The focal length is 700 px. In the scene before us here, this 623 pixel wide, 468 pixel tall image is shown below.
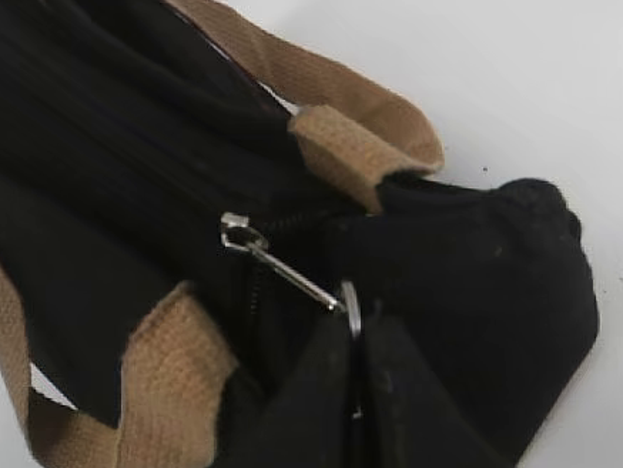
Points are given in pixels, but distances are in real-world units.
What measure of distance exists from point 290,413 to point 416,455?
0.059 feet

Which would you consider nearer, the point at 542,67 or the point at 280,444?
the point at 280,444

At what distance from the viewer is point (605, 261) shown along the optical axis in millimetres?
307

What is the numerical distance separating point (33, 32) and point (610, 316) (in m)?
0.247

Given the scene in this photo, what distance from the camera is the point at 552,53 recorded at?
34.9 cm

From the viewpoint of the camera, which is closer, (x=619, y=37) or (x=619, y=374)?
(x=619, y=374)

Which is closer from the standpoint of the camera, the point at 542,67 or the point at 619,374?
the point at 619,374

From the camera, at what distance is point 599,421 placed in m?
0.285

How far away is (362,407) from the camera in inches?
4.06

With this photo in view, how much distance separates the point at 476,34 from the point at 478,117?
49 millimetres

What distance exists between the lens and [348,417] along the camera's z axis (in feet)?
0.292

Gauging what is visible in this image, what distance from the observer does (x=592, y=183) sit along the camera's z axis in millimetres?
320

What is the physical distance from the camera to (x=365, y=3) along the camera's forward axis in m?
0.391

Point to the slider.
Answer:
(240, 233)

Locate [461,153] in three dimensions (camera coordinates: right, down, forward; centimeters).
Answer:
(7.5, -4.0, 34.4)

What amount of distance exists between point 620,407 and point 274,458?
0.249 meters

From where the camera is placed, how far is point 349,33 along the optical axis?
38.8 cm

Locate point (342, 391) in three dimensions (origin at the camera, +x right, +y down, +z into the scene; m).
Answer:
(0.004, 0.021, 0.093)
